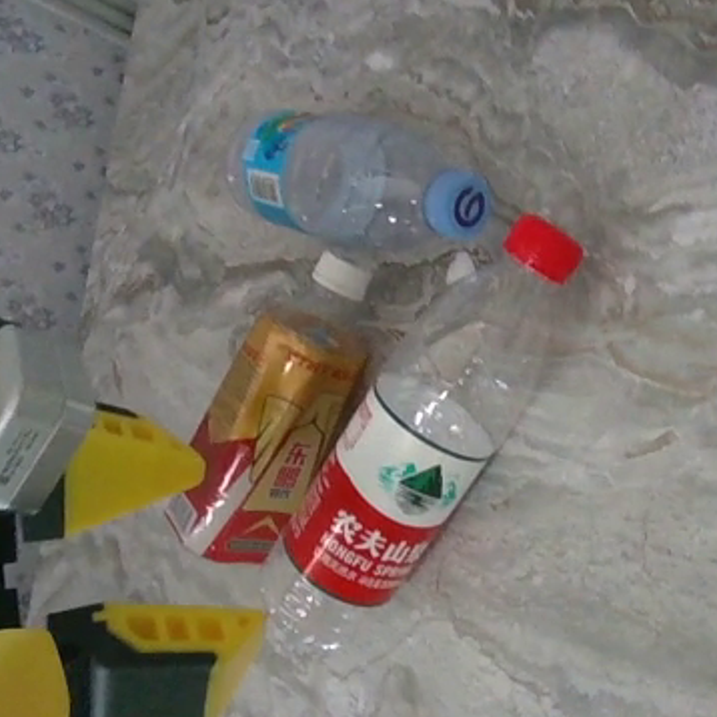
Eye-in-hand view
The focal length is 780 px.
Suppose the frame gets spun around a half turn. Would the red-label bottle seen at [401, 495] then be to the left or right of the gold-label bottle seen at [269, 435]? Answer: Left
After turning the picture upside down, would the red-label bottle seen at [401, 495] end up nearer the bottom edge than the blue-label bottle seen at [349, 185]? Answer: No
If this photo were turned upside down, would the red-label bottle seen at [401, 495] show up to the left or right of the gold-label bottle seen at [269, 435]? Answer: Left
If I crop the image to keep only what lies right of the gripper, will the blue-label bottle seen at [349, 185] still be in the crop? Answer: No
